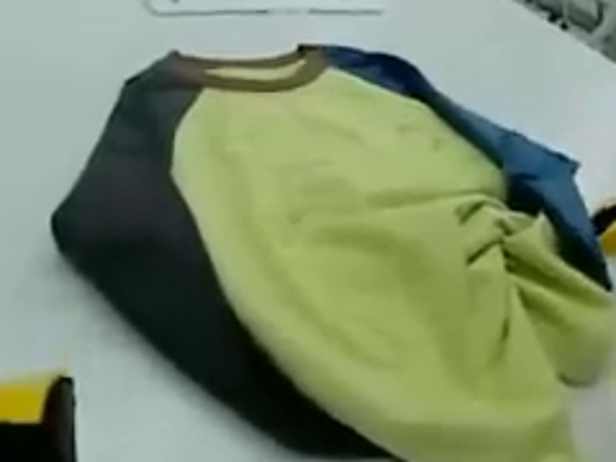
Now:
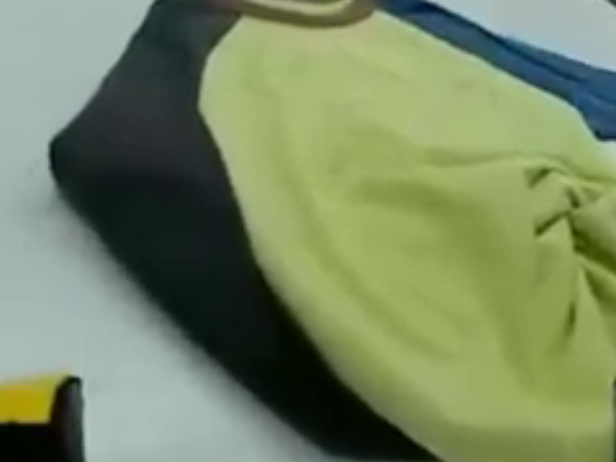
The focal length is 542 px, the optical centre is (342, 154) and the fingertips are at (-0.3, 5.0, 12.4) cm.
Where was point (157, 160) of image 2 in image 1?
[140, 224]
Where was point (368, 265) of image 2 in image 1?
[324, 299]
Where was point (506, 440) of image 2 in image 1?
[449, 434]
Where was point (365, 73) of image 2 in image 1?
[317, 130]
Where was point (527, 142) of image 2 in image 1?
[462, 180]
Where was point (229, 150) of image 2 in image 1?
[200, 210]
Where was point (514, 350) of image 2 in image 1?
[455, 361]
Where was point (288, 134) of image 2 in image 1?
[252, 192]
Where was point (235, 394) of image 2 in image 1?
[217, 412]
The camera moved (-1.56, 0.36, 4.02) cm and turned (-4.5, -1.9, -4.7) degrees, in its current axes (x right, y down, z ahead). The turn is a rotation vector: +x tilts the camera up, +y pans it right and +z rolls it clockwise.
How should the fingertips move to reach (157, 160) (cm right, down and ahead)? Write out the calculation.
In image 1: (140, 224)
Lens distortion: small
Corrected for the turn = (140, 224) rotated by (4.5, 1.9, 4.7) degrees = (158, 165)
Shift in y = 165 − 160 = 5 px, too small to triangulate
Depth ≈ 20.0 cm
Right of the camera ≈ -7.1 cm
Down from the camera ≈ 0.2 cm
Offset = (right, down, depth) − fingertips = (-7.1, 0.2, 20.0) − (-0.3, 5.0, 12.4) = (-6.8, -4.8, 7.6) cm
Would closing now pinch that exact spot? no
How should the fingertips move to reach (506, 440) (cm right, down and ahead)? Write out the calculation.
In image 1: (449, 434)
Lens distortion: too large to triangulate
Depth ≈ 15.4 cm
Right of the camera ≈ 5.4 cm
Down from the camera ≈ 9.4 cm
Offset = (right, down, depth) − fingertips = (5.4, 9.4, 15.4) − (-0.3, 5.0, 12.4) = (5.7, 4.4, 3.0) cm
Would closing now pinch that exact spot? no
